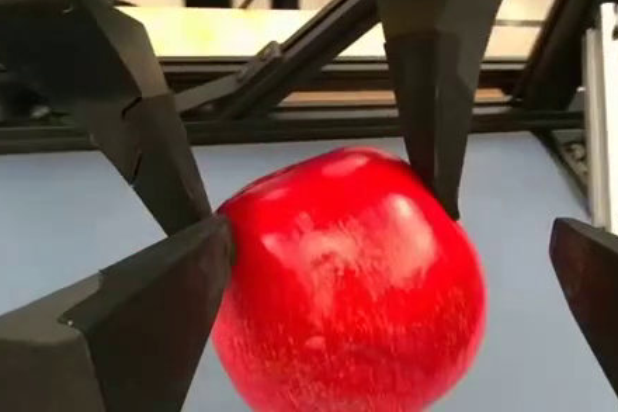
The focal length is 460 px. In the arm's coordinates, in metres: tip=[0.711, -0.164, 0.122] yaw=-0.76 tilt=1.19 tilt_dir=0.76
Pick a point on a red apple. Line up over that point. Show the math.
Red apple: at (349, 329)
Where the gripper would land: (390, 242)
Error right in the image ≈ -0.010 m
Error up in the image ≈ -0.022 m
Image right, in the arm's axes = (cos(yaw), sin(yaw)) = (cos(-0.76), sin(-0.76)) = (0.725, -0.689)
Image up, in the arm's axes = (-sin(yaw), cos(yaw)) = (0.689, 0.725)
Move = error right × image right + error up × image up = -0.010 × (0.725, -0.689) + (-0.022) × (0.689, 0.725) = (-0.022, -0.009) m
Goal = tip + move = (0.711, -0.164) + (-0.022, -0.009) = (0.689, -0.173) m
Length of the move = √((-0.022)² + (-0.009)²) = 0.024 m
Lined up already (within 0.02 m)? 0.024 ≥ 0.02, so no
